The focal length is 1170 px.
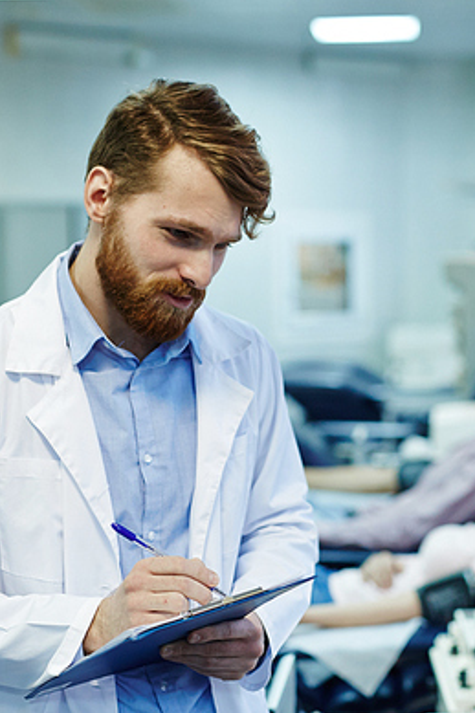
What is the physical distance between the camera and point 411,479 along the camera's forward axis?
5085 millimetres

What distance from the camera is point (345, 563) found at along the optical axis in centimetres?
390

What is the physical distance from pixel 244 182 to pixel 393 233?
515 cm

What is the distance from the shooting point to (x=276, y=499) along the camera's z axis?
1670mm

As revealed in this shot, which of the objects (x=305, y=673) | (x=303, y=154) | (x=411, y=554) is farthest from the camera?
(x=303, y=154)

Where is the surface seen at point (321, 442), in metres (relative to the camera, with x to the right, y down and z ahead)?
(0.39, 0.40, 5.44)

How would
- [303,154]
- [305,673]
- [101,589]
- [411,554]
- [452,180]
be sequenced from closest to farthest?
[101,589], [305,673], [411,554], [303,154], [452,180]

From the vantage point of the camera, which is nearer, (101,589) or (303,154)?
(101,589)

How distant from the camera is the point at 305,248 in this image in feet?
18.0

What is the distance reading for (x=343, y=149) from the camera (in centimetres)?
587

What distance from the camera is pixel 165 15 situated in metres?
5.26

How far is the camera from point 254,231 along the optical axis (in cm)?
159

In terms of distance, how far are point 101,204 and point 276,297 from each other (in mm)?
3538

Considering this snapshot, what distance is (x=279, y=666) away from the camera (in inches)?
94.2

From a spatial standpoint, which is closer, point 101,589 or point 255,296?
point 101,589

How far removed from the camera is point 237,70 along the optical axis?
5237 millimetres

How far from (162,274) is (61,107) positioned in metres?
2.41

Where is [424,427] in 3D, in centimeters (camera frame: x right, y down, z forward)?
(101, 39, 626)

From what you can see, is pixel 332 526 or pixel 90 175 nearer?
pixel 90 175

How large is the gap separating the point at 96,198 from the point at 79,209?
218 centimetres

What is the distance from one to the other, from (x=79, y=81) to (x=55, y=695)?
2.79 m

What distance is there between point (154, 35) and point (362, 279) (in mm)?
1988

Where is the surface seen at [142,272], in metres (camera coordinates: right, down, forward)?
(-0.12, -0.10, 1.46)
